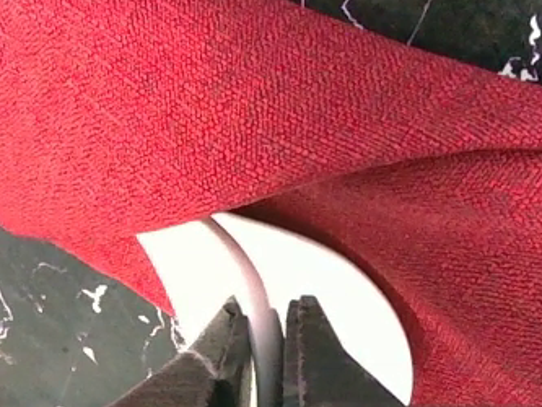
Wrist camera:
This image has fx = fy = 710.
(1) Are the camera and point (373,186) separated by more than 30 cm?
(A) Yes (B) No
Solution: B
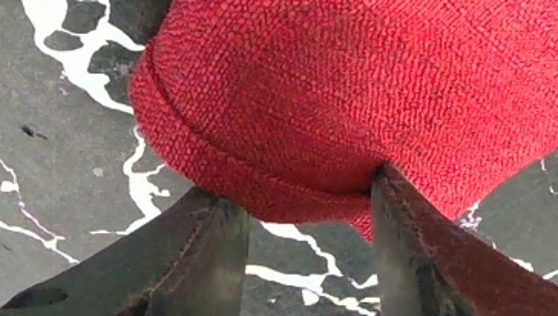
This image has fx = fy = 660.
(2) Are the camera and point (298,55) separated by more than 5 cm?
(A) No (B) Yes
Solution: B
